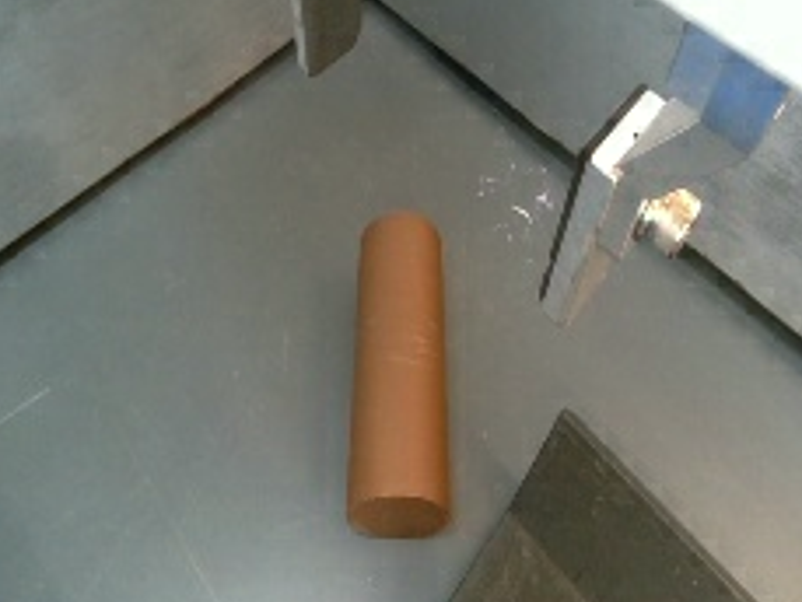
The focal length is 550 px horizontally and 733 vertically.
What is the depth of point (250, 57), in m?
0.349
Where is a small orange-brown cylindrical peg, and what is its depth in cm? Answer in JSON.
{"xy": [397, 481], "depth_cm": 19.7}
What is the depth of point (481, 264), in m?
0.291
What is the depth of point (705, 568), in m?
0.187
